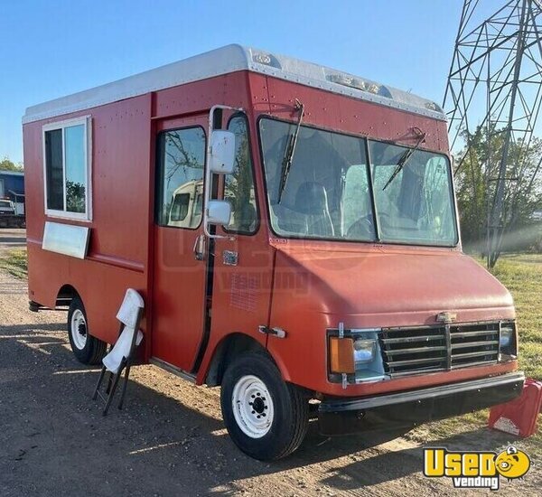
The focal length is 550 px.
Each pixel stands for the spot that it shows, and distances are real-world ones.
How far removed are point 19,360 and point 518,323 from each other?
7509 millimetres

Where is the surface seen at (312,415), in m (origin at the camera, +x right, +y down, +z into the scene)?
(0.29, 1.19, 3.94)

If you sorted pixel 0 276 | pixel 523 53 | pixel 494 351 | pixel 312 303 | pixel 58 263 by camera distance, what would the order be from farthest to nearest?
pixel 523 53
pixel 0 276
pixel 58 263
pixel 494 351
pixel 312 303

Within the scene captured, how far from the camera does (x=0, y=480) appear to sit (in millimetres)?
3729

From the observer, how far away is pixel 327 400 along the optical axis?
3518mm

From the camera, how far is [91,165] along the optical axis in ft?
19.4

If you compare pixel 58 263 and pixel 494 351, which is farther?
pixel 58 263

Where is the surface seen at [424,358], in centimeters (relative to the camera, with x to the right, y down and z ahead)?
(104, 75, 377)

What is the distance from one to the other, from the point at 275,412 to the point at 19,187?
35359 mm

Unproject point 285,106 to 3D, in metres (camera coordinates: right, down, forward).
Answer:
(0.11, -1.06, 4.13)

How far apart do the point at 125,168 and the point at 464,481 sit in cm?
398

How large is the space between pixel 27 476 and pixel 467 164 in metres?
26.2

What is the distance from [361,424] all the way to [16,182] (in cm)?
3591

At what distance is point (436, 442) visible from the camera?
15.1 ft

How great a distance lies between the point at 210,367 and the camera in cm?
439

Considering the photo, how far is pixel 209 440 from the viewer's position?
4.48m

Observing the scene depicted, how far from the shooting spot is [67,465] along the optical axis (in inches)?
156

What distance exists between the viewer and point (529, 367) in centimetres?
654

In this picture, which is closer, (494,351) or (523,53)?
(494,351)

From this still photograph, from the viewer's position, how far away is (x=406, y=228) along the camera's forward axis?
15.4 ft

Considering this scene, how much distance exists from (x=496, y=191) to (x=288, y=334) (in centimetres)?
1597

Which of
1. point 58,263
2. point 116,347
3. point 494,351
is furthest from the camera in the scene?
point 58,263

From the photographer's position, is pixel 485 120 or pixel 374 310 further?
pixel 485 120
